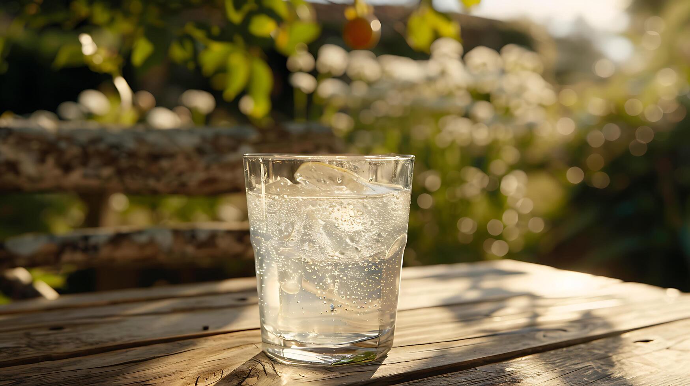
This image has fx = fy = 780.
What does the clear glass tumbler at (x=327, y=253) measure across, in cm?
8cm

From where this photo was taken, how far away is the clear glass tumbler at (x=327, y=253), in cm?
40cm

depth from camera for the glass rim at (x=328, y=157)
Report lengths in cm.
39cm

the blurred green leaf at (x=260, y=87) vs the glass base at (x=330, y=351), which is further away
The blurred green leaf

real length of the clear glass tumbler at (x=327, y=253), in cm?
11cm

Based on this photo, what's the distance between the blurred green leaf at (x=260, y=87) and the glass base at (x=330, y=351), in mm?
339mm

